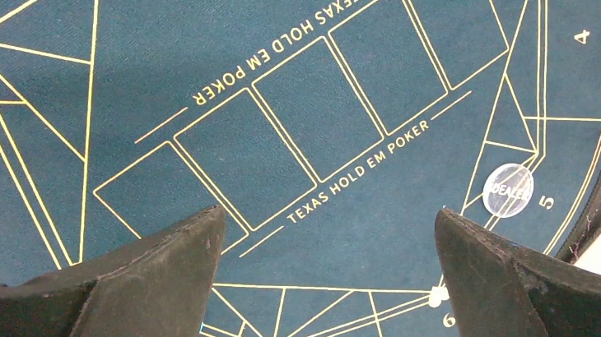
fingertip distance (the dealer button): 23.1 cm
